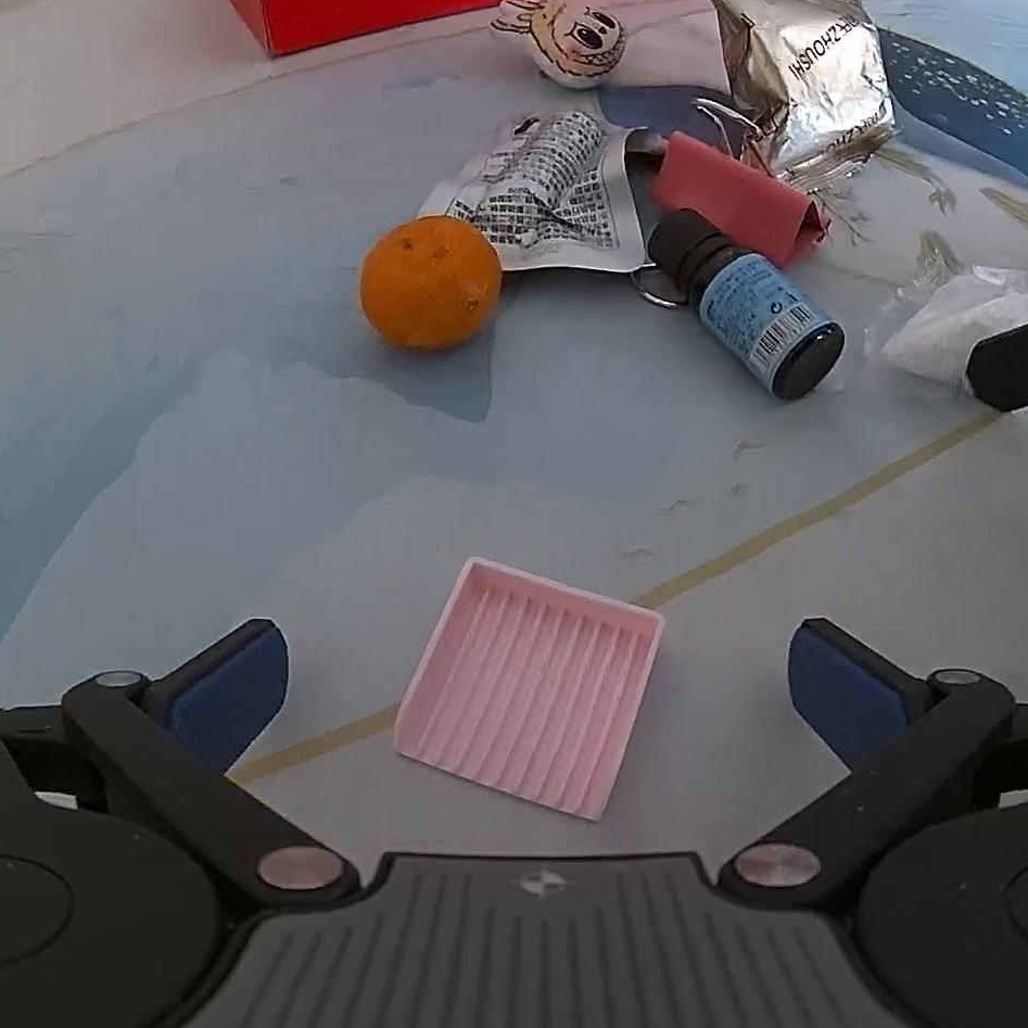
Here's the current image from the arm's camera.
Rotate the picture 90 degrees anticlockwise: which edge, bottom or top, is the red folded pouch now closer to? Top.
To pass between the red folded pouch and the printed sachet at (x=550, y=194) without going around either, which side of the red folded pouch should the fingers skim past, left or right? Left.
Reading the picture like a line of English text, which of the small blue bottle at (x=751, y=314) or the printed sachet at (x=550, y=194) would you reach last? The small blue bottle.
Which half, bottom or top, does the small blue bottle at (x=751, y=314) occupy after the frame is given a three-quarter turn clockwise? Top.
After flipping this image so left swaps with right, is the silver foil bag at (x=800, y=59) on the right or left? Left.
